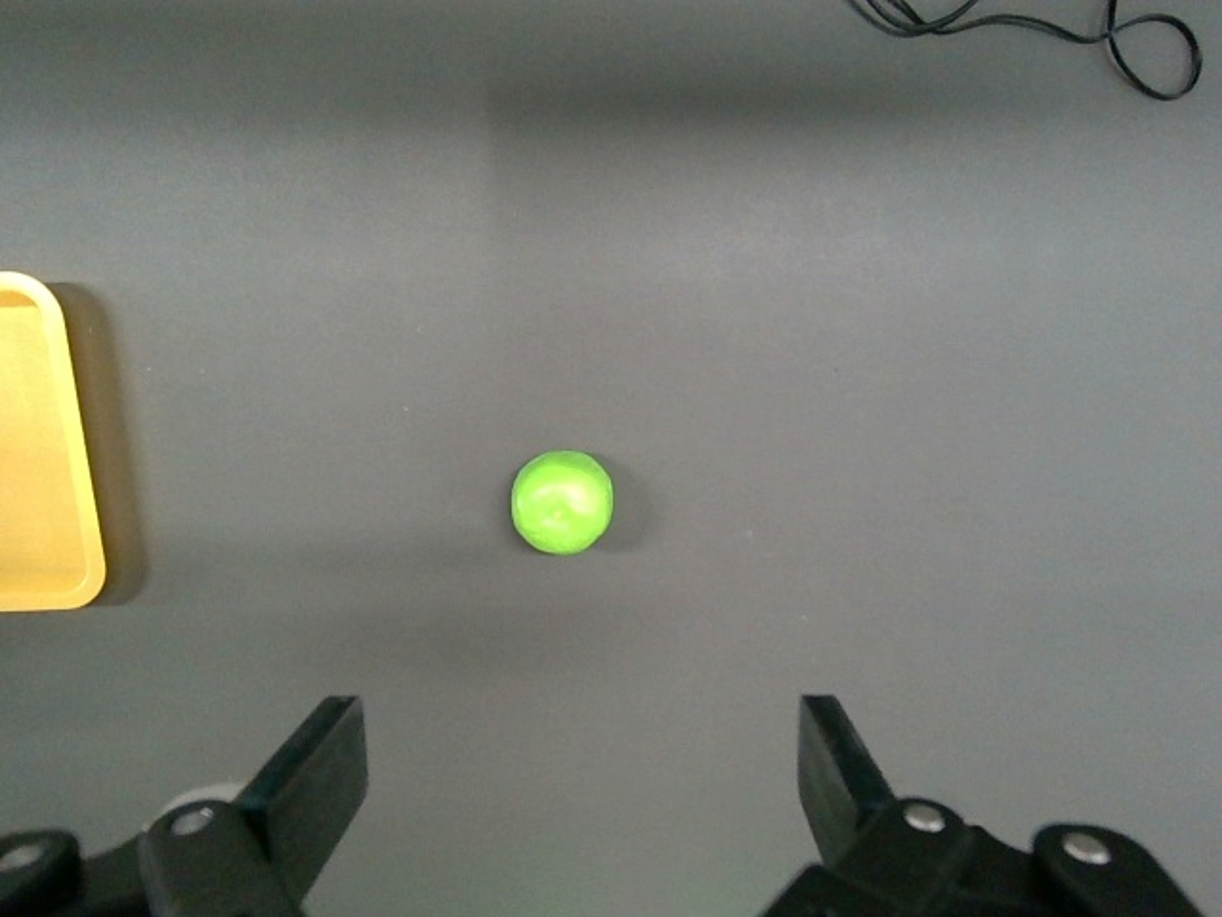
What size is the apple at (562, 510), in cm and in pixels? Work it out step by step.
Physical size ≈ 7.7 cm
Edges: (562, 451), (562, 554)
Apparent size = 554 - 451 = 103 px
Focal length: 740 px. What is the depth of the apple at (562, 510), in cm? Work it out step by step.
Depth = focal length × physical size / apparent size = 740 × 7.7 / 103 = 55.3 cm
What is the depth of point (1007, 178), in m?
0.560
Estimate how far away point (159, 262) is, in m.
0.575
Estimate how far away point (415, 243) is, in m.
0.571
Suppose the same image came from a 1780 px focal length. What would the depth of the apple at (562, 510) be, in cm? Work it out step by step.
Depth = focal length × physical size / apparent size = 1780 × 7.7 / 103 = 133.1 cm
